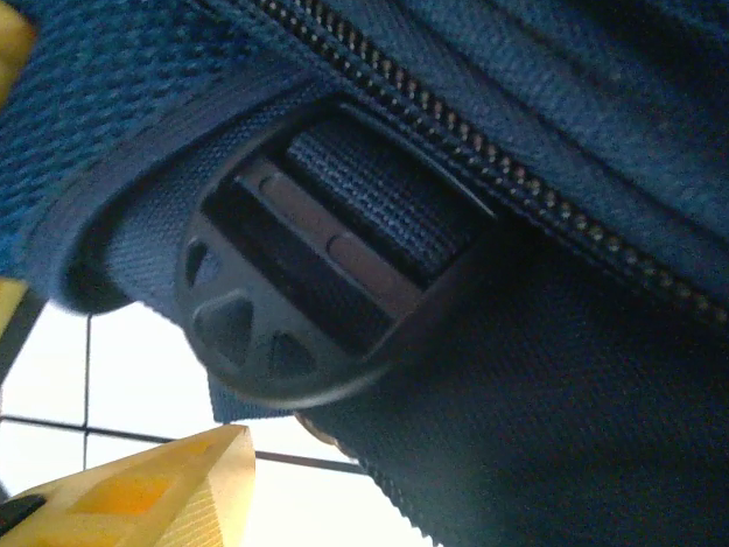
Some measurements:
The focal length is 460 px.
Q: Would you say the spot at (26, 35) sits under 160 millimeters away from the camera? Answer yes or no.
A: yes
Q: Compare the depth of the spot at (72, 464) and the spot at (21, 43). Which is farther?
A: the spot at (72, 464)
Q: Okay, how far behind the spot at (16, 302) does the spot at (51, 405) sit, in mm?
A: 159 millimeters
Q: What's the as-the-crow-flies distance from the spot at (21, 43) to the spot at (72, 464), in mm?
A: 222 millimeters
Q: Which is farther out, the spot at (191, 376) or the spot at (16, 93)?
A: the spot at (191, 376)
